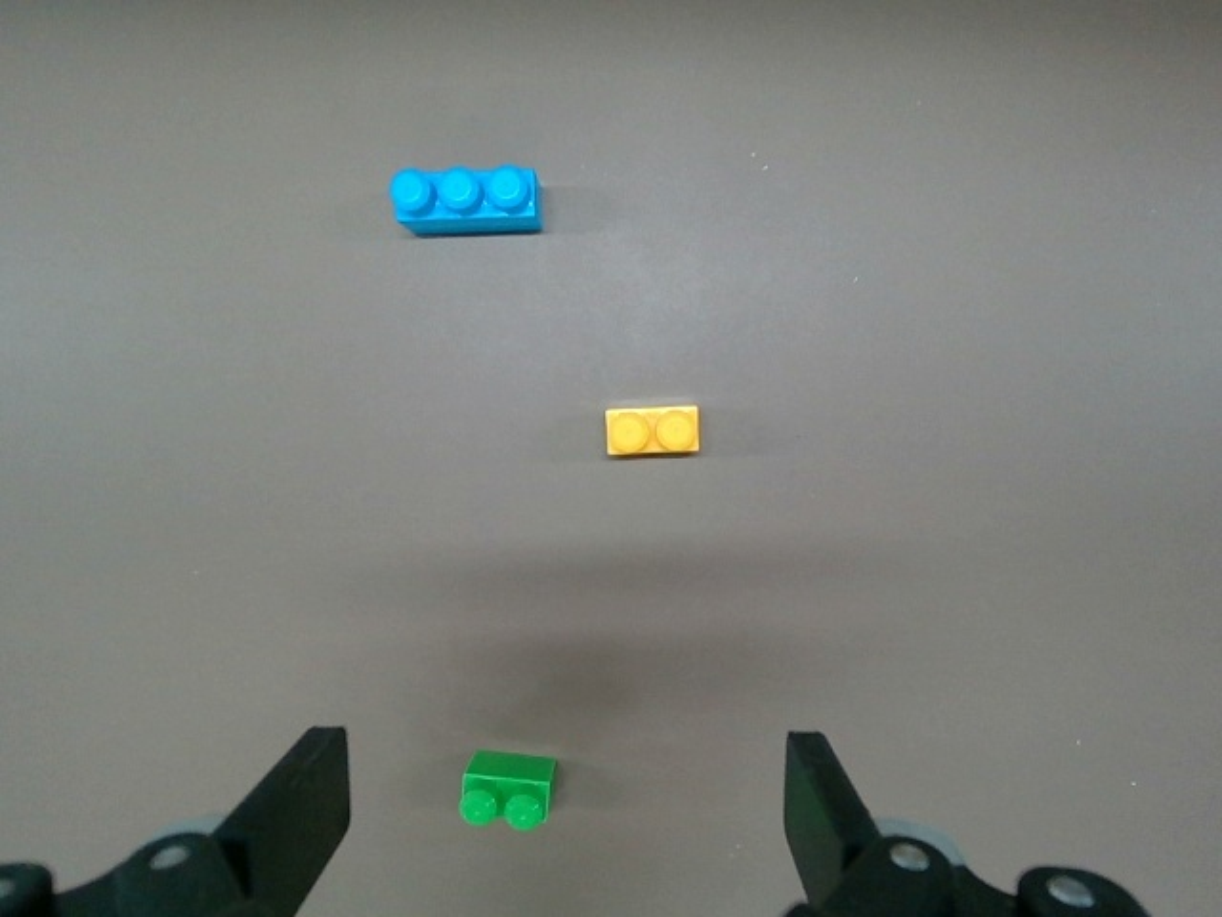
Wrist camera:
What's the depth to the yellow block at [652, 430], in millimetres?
The camera is 504 millimetres from the yellow block at [652, 430].
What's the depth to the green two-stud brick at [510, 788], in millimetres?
The camera is 526 millimetres from the green two-stud brick at [510, 788].
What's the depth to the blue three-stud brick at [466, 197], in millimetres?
The camera is 481 millimetres from the blue three-stud brick at [466, 197].
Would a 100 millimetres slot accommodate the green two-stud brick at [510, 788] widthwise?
Yes
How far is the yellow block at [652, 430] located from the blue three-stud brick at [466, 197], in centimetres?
I get 19.5 centimetres.
